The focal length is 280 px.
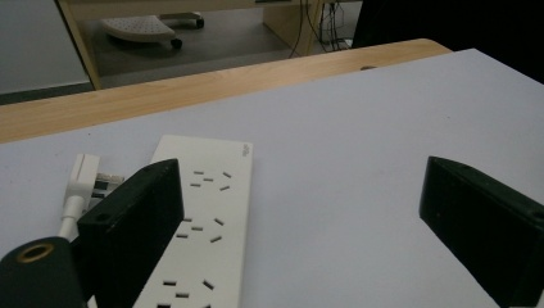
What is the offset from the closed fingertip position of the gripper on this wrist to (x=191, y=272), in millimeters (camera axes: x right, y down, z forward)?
(-60, 67, 61)

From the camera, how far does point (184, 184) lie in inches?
8.66

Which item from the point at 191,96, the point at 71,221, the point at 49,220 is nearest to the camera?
the point at 71,221

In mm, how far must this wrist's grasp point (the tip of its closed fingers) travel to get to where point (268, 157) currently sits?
171

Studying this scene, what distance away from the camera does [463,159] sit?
0.317m

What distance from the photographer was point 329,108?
0.354m

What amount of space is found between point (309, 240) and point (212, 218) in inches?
3.21

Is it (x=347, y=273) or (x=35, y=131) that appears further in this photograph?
(x=35, y=131)

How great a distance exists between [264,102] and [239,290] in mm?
232

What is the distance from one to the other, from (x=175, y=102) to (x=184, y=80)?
2.07 inches

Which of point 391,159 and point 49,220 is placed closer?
point 49,220

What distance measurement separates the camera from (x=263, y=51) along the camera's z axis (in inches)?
66.47

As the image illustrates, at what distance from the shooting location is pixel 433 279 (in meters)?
0.215

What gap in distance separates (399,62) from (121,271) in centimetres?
56.2

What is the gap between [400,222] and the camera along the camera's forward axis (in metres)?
0.248

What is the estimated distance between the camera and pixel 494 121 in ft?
1.246

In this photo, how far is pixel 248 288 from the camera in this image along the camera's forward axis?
19.6cm

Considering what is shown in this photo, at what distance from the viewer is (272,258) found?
213 mm

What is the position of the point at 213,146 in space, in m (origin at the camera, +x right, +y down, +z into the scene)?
(-0.053, -0.007, 0.252)

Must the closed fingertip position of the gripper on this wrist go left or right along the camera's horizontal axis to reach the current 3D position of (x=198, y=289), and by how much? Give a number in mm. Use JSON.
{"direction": "left", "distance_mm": 55}

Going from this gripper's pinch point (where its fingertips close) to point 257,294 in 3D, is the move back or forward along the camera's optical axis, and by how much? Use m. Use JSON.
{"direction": "forward", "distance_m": 0.080}

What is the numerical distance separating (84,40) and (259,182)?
1294 mm

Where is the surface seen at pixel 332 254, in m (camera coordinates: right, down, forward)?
(0.048, 0.080, 0.220)

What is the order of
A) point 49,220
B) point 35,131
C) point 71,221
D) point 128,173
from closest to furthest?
point 71,221 < point 49,220 < point 128,173 < point 35,131

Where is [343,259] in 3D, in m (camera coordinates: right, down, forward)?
(0.056, 0.083, 0.218)

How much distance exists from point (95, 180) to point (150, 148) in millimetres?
73

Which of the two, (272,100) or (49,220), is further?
(272,100)
